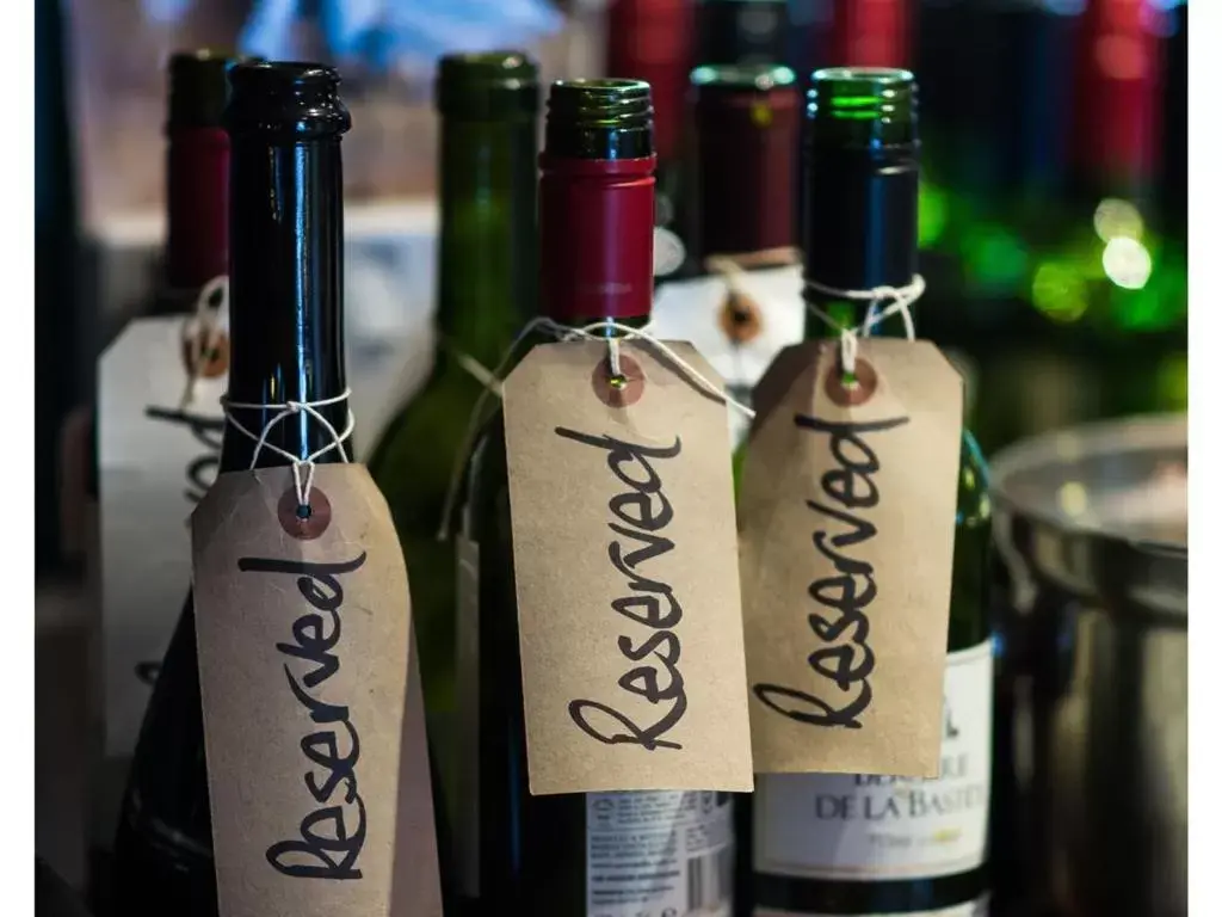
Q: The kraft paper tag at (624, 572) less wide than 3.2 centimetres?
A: No.
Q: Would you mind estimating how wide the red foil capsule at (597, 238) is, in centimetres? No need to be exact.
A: 3 centimetres.
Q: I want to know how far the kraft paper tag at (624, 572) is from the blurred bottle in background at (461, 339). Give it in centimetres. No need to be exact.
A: 22 centimetres.
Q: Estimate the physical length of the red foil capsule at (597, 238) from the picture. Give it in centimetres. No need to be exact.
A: 4 centimetres.
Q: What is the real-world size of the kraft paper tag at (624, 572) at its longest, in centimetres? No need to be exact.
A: 11 centimetres.
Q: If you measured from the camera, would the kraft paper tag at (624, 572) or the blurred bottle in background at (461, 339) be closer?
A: The kraft paper tag.
